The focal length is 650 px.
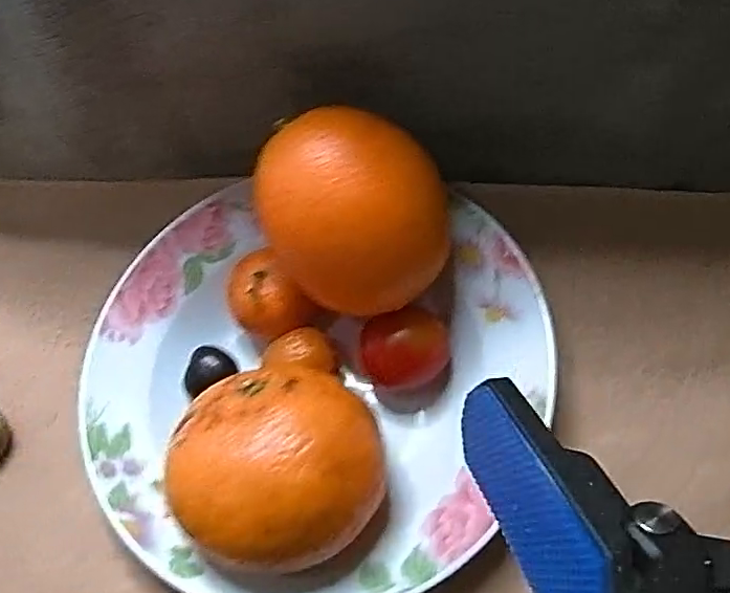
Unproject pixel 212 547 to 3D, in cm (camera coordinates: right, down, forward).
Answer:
(-4.3, 7.8, 18.3)

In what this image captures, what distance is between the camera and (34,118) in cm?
24.7

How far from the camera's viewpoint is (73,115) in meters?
0.242

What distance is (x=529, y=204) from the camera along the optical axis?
0.266 m

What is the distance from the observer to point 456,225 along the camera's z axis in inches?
9.81

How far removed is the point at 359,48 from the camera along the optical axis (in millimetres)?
210

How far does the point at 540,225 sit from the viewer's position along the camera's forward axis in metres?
0.262

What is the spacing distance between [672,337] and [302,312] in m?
0.149

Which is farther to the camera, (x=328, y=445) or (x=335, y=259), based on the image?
(x=335, y=259)

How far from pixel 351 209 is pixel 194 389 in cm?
10.0

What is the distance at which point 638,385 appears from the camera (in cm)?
23.2

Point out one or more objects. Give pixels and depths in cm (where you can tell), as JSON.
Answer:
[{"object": "floral plate", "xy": [517, 372]}, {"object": "smaller orange fruit", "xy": [303, 348], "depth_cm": 24.2}, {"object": "large orange", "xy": [351, 205], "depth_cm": 20.4}, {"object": "dark round fruit", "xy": [205, 369]}, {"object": "small mandarin", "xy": [264, 291], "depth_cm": 24.5}, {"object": "red tomato", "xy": [404, 345], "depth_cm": 23.2}]

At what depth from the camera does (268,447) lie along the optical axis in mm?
183

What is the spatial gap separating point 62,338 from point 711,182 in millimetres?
304

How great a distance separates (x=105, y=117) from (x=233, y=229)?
0.073 m

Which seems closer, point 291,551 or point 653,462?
point 291,551

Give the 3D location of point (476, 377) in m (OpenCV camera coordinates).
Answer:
(0.042, 0.030, 0.235)

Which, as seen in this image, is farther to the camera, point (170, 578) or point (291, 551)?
point (170, 578)
